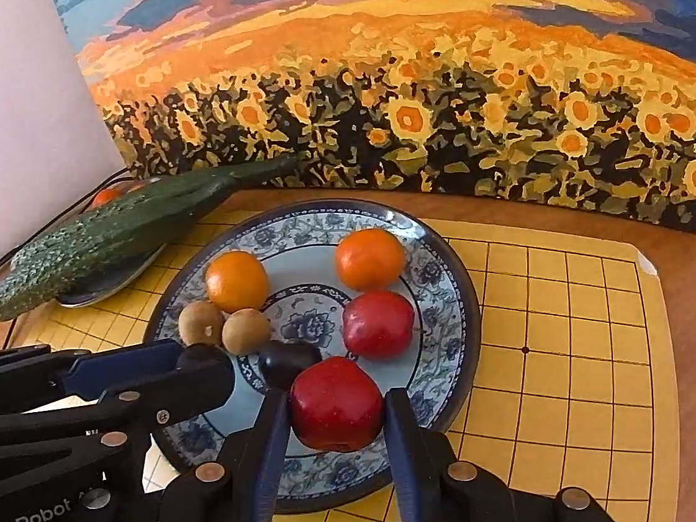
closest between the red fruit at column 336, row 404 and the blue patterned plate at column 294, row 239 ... red fruit
